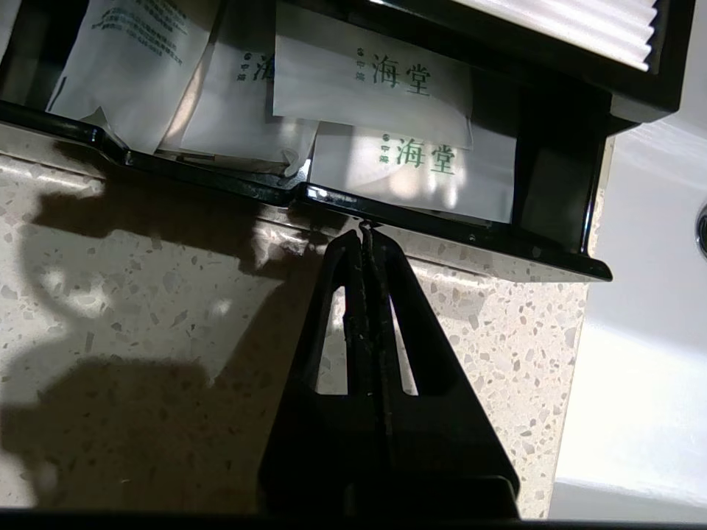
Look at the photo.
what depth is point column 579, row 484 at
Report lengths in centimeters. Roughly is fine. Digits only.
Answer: 33
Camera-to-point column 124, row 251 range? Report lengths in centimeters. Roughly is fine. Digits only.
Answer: 15
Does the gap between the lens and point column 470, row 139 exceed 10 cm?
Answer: Yes
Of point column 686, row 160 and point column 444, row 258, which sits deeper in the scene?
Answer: point column 686, row 160
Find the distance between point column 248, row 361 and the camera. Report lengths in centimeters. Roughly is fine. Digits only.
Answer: 16
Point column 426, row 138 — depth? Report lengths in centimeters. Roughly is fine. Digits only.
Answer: 14
